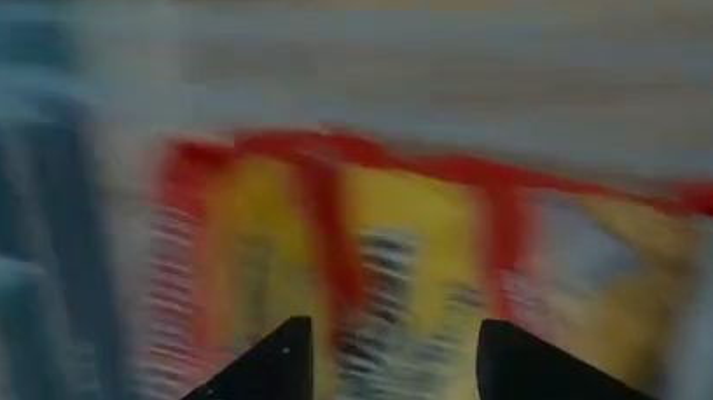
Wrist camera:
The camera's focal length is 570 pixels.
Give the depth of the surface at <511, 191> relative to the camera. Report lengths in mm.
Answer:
197 mm
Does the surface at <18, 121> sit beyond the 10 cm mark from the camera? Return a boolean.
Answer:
true
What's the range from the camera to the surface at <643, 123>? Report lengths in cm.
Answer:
18.5 cm
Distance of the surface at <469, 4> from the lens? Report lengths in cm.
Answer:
19.6 cm
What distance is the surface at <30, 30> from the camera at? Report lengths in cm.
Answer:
26.1 cm
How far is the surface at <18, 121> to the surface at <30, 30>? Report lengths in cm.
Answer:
4.5 cm
